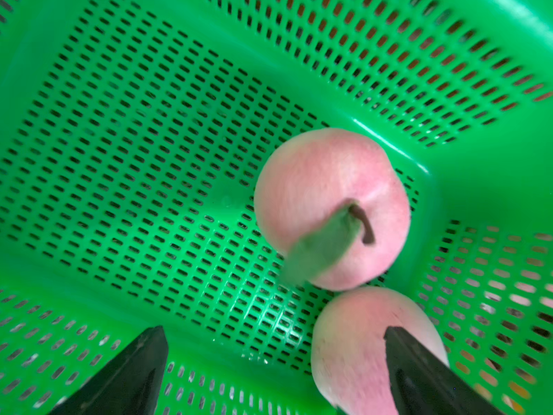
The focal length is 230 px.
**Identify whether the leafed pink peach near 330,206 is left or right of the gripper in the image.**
right

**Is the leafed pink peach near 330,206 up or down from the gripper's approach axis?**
up

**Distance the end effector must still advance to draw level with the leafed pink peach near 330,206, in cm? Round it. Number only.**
3

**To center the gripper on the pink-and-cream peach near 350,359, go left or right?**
right

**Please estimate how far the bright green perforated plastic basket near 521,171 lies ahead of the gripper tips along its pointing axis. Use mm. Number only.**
73

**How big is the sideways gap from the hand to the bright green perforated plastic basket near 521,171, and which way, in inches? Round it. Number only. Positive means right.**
+6

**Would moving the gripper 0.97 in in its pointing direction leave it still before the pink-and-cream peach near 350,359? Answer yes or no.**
no

